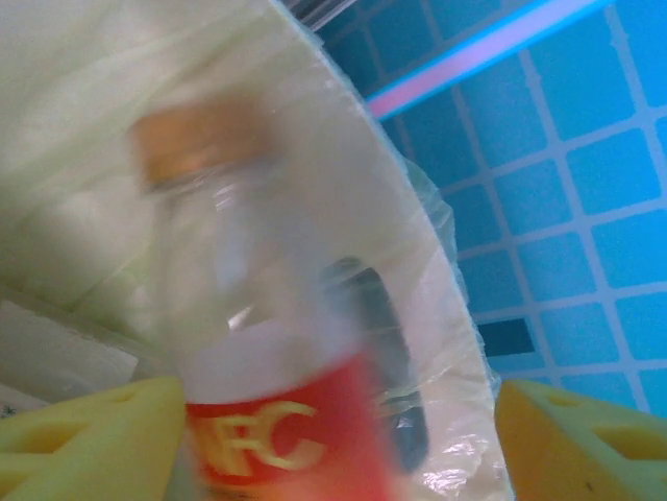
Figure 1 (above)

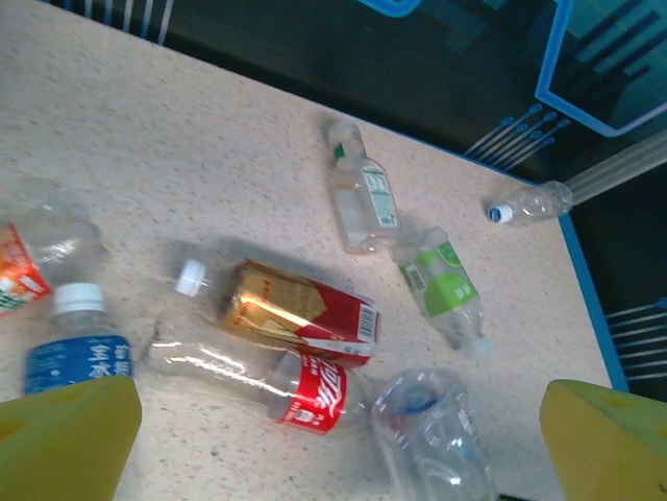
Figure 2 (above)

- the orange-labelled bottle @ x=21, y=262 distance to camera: 26.1 centimetres
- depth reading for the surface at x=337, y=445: 38.2 centimetres
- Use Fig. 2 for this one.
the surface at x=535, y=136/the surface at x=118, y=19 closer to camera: The surface at x=118, y=19
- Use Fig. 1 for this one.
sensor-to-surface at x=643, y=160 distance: 17.8 centimetres
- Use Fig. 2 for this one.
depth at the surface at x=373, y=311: 38.3 centimetres
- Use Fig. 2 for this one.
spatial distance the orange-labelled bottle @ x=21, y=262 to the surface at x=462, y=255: 50.7 centimetres
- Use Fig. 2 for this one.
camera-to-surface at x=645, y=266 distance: 70.0 centimetres
